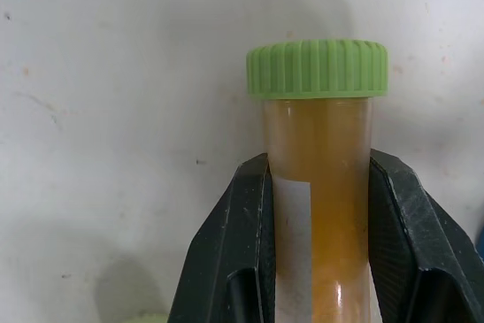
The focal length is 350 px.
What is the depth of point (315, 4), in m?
0.097
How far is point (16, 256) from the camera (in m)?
0.109
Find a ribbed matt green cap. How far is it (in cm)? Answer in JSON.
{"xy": [311, 68], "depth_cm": 7.0}
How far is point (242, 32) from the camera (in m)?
0.097
